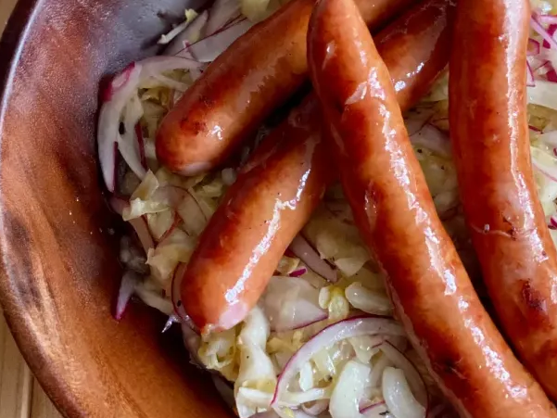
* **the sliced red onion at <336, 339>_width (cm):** 0.6
